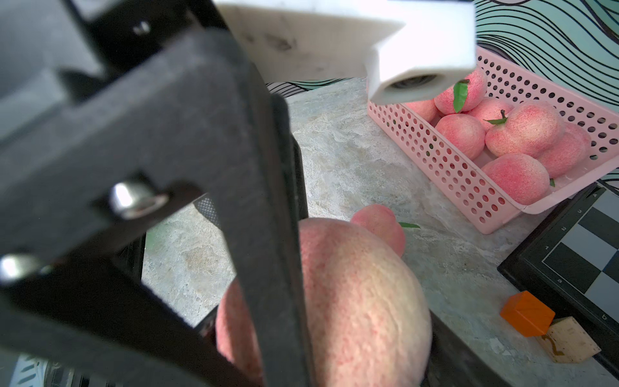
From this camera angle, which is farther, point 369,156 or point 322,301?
point 369,156

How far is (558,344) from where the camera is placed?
0.219 m

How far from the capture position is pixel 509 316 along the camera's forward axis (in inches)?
9.65

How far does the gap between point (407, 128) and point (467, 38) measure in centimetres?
34.0

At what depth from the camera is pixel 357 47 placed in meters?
0.068

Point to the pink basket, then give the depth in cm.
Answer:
[452,168], 31.8 cm

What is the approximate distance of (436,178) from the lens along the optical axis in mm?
354

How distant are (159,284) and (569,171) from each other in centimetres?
61.7

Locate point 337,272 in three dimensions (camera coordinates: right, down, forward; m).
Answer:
(0.007, 0.024, 0.068)

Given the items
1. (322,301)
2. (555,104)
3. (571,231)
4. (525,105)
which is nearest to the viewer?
(322,301)

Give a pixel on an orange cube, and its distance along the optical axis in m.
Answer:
(527, 313), 0.231 m

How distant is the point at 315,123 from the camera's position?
47.5 cm

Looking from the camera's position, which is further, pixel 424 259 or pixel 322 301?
pixel 424 259

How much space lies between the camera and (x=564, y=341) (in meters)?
0.216

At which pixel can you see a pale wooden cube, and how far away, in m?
(569, 341), 0.215 m

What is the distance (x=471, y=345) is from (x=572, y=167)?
11.67 inches

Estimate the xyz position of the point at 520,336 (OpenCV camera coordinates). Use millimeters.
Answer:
(229, 151, 242)

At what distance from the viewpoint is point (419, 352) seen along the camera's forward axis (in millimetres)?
63

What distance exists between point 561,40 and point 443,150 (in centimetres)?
30.1

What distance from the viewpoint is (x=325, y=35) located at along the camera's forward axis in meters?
0.063
